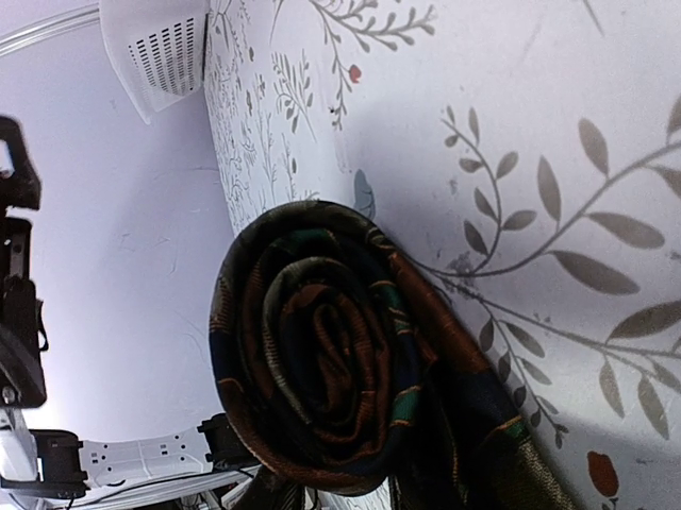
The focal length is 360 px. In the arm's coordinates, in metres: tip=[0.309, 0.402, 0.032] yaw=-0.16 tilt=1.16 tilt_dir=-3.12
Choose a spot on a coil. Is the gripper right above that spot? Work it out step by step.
Coil: pixel (331, 352)
Spot straight below the gripper: (418, 406)
Error right in the image ≈ -0.006 m
Error up in the image ≈ 0.035 m
Image right, in the arm's axes = (cos(yaw), sin(yaw)) = (cos(-0.16), sin(-0.16)) = (0.987, -0.159)
Image up, in the arm's axes = (-sin(yaw), cos(yaw)) = (0.159, 0.987)
Move = error right × image right + error up × image up = -0.006 × (0.987, -0.159) + 0.035 × (0.159, 0.987) = (0.000, 0.035) m
Target = tip + move = (0.309, 0.402) + (0.000, 0.035) = (0.309, 0.437) m
Distance to move = √(0.000² + 0.035²) = 0.035 m
Lined up (within 0.02 m)? 0.035 ≥ 0.02, so no
